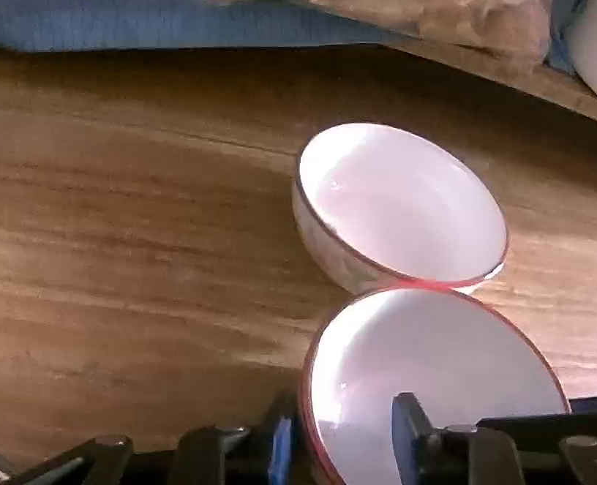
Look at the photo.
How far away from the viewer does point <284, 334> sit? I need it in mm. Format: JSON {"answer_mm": 193}
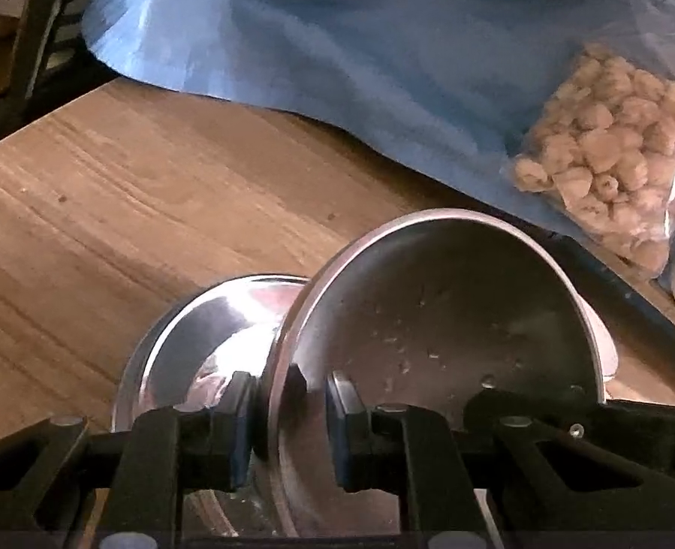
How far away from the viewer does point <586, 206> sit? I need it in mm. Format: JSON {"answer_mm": 369}
